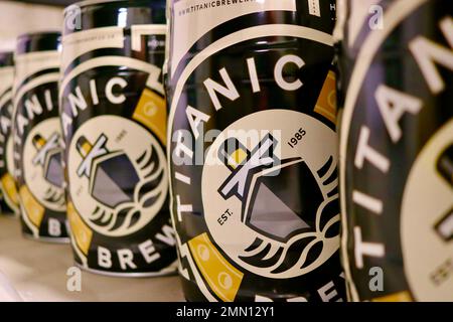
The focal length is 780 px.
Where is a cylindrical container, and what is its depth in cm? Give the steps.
Location: (39, 137)
Edge pixels: (35, 34), (43, 239)
Size in pixels = sqrt((43 - 35)**2 + (239 - 34)**2) = 205 px
Actual size ~ 24.5 cm
Depth = focal length * actual size / size in pixels = 780 * 24.5 / 205 = 93.2 cm
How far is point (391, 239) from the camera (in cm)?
52.4
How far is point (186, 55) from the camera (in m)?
0.659
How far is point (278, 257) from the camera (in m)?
0.648
